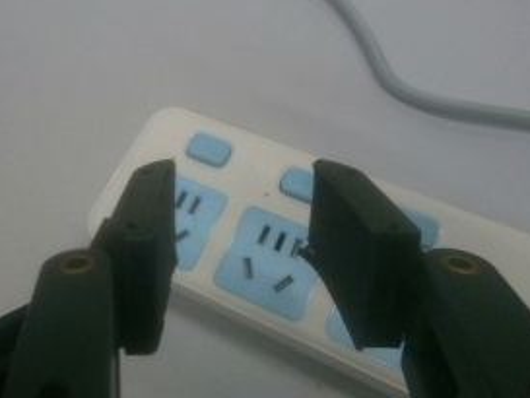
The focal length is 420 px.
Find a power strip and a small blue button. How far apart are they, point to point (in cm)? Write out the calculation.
Power strip: at (243, 197), depth ≈ 16.8 cm
Small blue button: at (208, 148), depth ≈ 17.7 cm
Difference across the image ≈ 2.4 cm
Depth difference = 17.7 − 16.8 = 0.9 cm
Total distance = √(difference across the image² + depth difference²) = √(2.4² + 0.9²) = 2.6 cm
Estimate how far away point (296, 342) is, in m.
0.144
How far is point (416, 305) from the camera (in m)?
0.069
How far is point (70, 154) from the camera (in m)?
0.217
